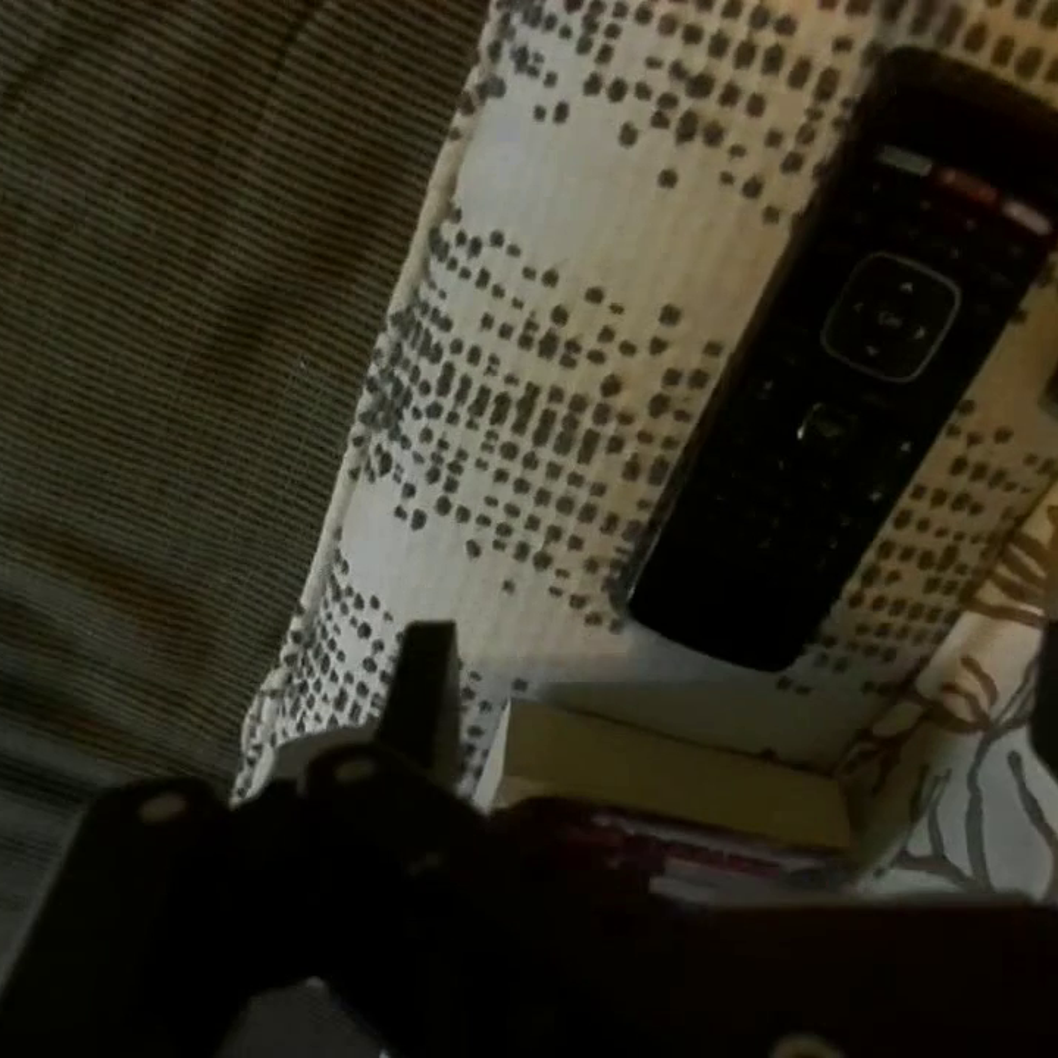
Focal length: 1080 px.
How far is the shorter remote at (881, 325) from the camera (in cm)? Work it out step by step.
Real span ≈ 15.5 cm
Opposite edges: (716, 655), (1003, 82)
Span in the image = √((1003 − 716)² + (655 − 82)²) = 641 px
Depth = focal length × real span / span in the image = 1080 × 15.5 / 641 = 26.1 cm
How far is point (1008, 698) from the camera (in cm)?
29.4
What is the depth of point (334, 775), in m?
0.114
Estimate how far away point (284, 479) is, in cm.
49.7
